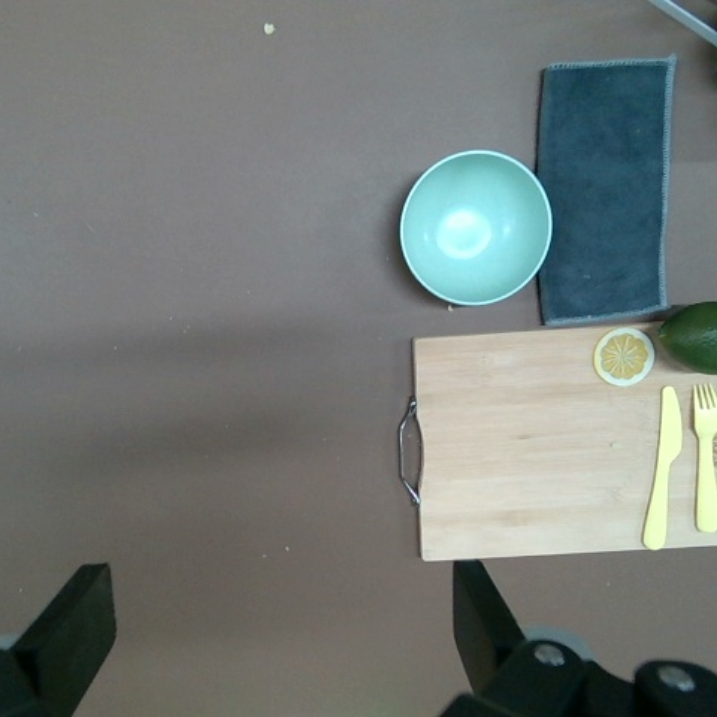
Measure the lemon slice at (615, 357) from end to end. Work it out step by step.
Physical size ~ 5.9 cm
Edges: (593, 357), (653, 357)
Size in pixels = 653 - 593 = 60 px
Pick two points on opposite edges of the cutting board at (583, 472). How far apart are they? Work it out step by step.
Physical size ~ 23.6 cm
Edges: (576, 329), (588, 551)
Size in pixels = sqrt((588 - 576)**2 + (551 - 329)**2) = 222 px
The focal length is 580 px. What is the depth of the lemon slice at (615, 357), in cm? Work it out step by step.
Depth = focal length * physical size / size in pixels = 580 * 5.9 / 60 = 57.0 cm
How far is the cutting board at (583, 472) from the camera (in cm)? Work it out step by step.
Depth = focal length * physical size / size in pixels = 580 * 23.6 / 222 = 61.7 cm
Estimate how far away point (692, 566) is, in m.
0.613
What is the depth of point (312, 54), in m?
0.530
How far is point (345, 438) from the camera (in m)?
0.593
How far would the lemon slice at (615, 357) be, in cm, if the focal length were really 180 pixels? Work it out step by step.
Depth = focal length * physical size / size in pixels = 180 * 5.9 / 60 = 17.7 cm
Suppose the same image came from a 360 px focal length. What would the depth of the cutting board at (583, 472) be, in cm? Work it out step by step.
Depth = focal length * physical size / size in pixels = 360 * 23.6 / 222 = 38.3 cm
